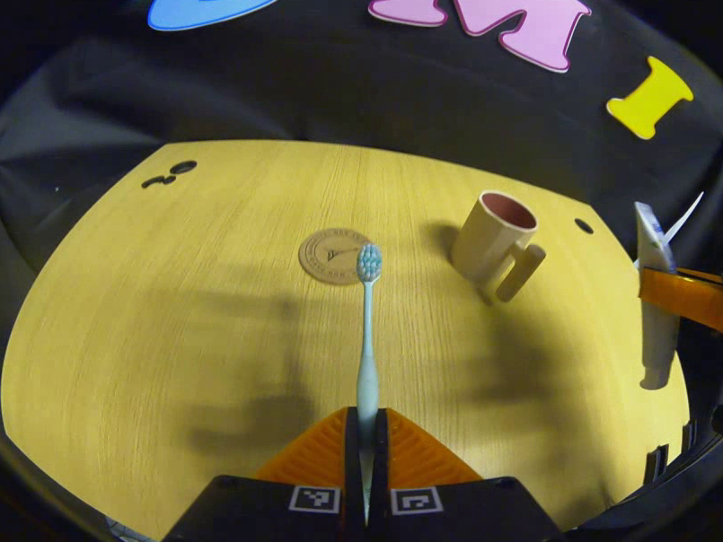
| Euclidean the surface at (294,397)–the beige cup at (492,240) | 265 mm |
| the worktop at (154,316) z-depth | 239 mm |
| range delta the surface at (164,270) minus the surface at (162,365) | 73 mm |
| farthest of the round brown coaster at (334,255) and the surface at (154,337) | the round brown coaster at (334,255) |
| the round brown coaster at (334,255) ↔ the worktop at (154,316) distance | 218 mm |
